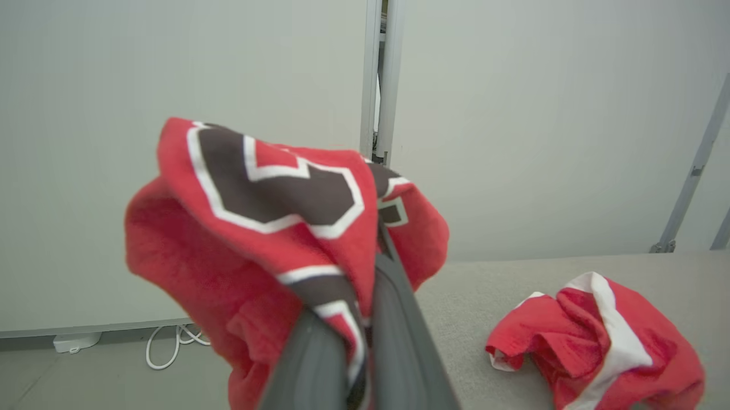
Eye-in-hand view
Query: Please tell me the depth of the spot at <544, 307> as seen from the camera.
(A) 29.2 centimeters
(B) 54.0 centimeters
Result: A
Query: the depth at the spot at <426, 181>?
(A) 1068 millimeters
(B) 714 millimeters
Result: B
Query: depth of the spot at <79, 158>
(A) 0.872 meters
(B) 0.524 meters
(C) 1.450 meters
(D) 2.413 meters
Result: B
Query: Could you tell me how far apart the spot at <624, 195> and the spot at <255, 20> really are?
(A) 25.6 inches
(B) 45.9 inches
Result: B
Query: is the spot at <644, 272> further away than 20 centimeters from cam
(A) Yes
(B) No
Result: A
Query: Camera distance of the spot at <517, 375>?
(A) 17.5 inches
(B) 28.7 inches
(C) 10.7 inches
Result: C
